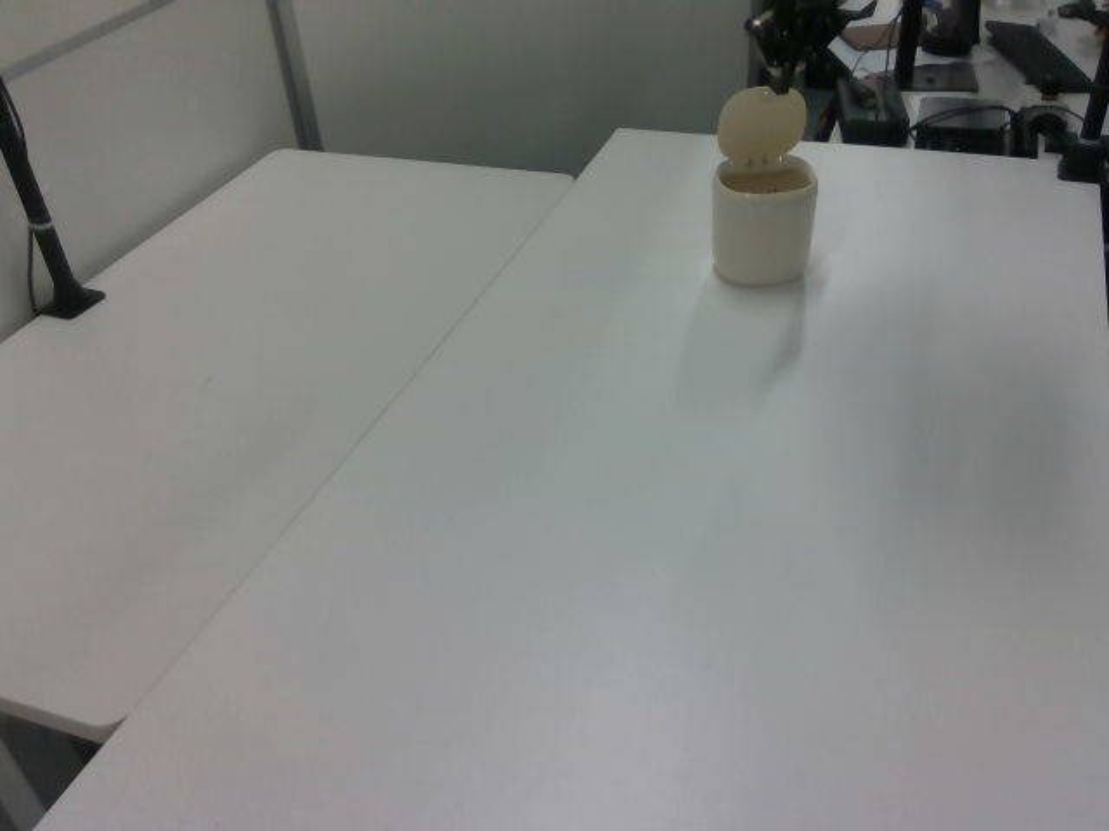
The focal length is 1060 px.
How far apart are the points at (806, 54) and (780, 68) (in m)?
0.036
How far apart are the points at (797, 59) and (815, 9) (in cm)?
6.2
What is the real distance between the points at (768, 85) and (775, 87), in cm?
0.8
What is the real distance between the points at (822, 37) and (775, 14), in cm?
8.4
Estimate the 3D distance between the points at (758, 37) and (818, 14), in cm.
7.2
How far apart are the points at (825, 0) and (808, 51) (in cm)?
8.9
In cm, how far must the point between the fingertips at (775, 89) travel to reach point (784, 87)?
1.4
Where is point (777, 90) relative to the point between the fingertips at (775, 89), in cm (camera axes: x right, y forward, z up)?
-0.1, -1.3, -0.6
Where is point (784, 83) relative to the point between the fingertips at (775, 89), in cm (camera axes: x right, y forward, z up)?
0.8, -1.3, 0.2
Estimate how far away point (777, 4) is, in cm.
116.2
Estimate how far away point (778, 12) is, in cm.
116.6
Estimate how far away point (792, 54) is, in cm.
123.2
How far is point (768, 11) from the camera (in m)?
1.176
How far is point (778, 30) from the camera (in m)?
1.186
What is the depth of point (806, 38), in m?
1.203
